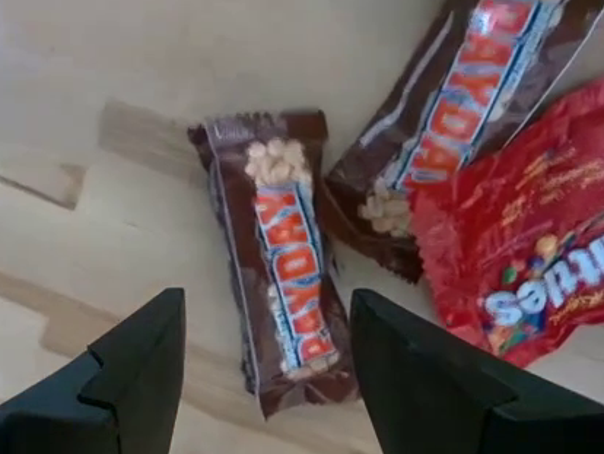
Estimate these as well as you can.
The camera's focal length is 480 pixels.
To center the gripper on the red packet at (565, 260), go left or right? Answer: Right.
